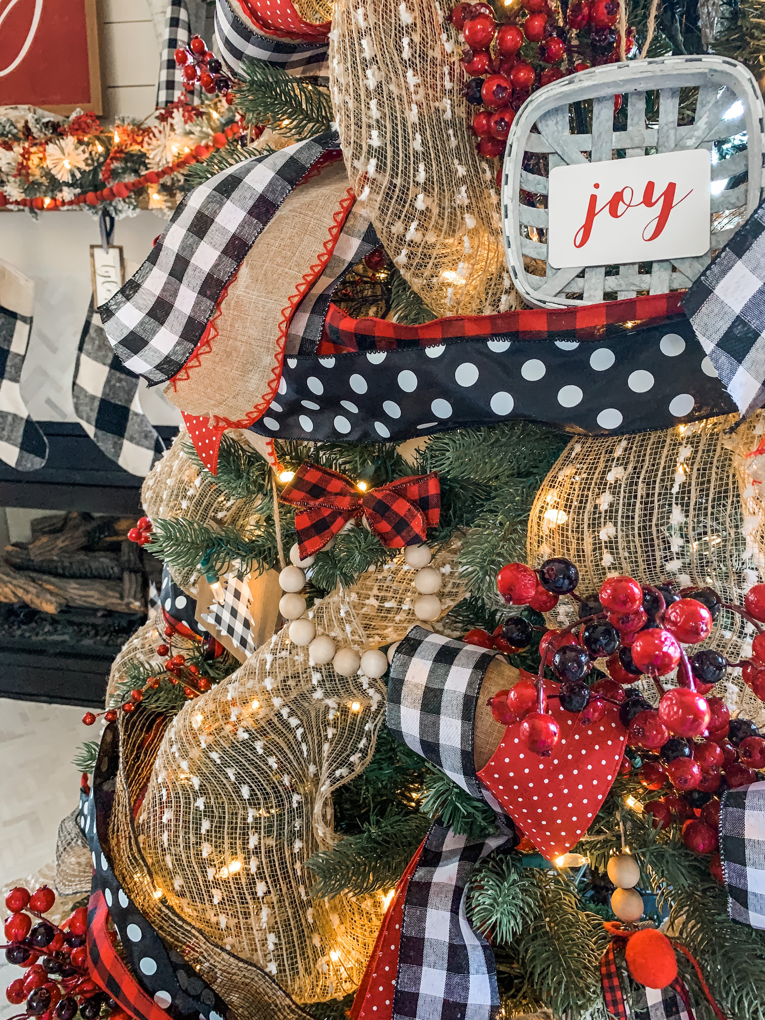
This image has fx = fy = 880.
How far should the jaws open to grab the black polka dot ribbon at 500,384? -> 2.7 inches.
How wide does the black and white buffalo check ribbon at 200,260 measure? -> 2.2 inches.
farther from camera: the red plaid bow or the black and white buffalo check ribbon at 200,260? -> The red plaid bow.
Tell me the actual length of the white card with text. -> 4.1 inches.
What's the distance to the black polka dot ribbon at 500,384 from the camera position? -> 23.1 inches.
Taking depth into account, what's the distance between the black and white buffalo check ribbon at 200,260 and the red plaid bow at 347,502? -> 8.8 inches.
